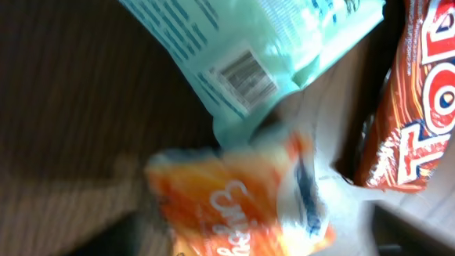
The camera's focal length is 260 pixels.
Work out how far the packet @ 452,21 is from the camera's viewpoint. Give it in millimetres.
106 mm
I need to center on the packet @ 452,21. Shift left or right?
Right
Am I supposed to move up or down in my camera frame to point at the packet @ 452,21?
Up
